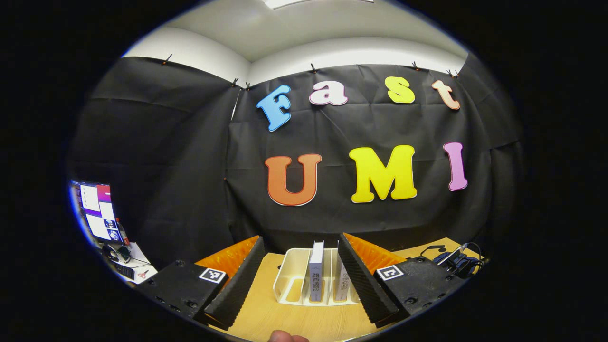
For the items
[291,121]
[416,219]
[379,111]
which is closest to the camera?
[416,219]

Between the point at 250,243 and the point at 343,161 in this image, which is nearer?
the point at 250,243

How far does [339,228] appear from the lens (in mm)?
705

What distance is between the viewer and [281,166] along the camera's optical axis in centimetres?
84.1

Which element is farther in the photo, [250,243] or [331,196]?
[331,196]

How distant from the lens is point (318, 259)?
379 mm

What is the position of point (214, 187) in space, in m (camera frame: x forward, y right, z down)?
(0.773, -0.517, 0.100)

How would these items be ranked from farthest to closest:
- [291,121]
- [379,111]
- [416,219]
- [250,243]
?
[291,121] → [379,111] → [416,219] → [250,243]

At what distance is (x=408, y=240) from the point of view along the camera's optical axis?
57.9 centimetres

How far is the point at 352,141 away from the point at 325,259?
642 millimetres

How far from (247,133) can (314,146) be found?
46.1 cm

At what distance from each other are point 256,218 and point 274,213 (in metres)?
0.127

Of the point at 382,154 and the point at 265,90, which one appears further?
the point at 265,90

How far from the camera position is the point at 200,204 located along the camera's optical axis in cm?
66.5

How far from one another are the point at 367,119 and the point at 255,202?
0.843 m

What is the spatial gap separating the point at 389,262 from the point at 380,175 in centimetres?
68.4

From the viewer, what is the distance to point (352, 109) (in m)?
0.771

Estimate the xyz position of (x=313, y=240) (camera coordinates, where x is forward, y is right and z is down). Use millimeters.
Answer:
(732, 56, 408)

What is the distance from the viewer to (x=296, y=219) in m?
0.778

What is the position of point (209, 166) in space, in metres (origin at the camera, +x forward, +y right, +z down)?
(0.757, -0.547, -0.042)

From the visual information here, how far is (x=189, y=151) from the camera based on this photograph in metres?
0.638

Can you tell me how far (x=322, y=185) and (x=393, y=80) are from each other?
3.080 ft

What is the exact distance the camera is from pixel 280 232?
795 mm
